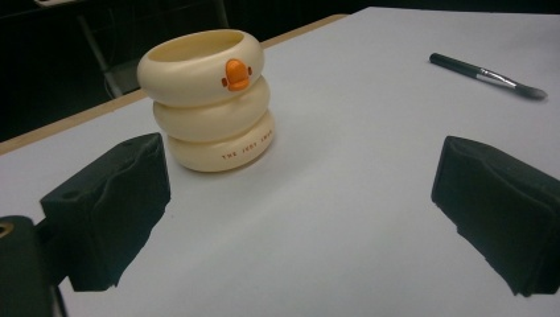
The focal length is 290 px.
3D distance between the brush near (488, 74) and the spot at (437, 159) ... 16.4 centimeters
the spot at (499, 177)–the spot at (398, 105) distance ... 25.7 centimeters
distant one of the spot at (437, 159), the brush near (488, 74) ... the brush near (488, 74)
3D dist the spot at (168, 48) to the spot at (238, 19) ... 225.5 centimeters
